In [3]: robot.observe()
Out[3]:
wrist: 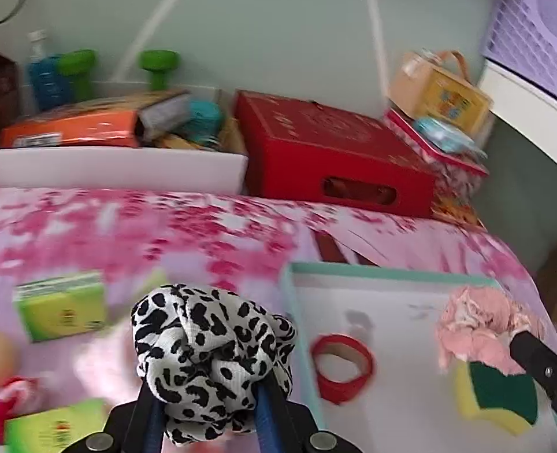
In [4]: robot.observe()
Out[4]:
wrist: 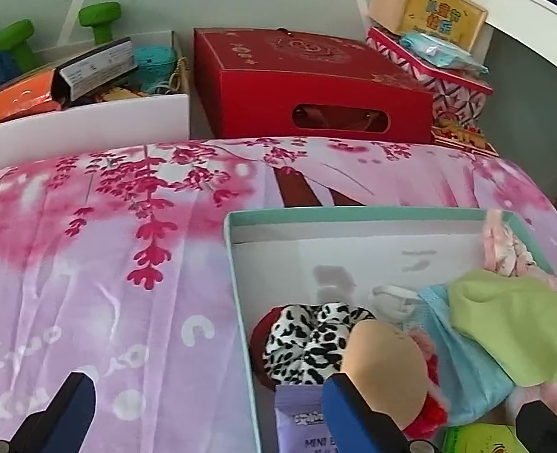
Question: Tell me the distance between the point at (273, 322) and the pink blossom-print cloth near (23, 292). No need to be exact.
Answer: 0.17 meters

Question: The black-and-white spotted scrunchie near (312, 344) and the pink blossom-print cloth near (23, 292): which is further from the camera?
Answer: the pink blossom-print cloth

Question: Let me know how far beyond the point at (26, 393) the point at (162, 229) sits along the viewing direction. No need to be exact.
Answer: 0.11 meters

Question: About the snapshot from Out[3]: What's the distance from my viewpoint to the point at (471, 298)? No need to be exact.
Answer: 0.21 meters

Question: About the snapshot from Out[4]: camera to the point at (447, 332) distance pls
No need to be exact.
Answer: 0.19 meters

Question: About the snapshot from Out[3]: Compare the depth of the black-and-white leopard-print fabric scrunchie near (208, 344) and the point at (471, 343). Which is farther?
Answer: the point at (471, 343)

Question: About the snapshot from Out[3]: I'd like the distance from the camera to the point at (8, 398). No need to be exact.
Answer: 0.15 meters

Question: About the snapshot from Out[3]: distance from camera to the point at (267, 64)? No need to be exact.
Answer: 0.67 meters

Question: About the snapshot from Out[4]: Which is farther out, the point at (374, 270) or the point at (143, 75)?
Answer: the point at (143, 75)

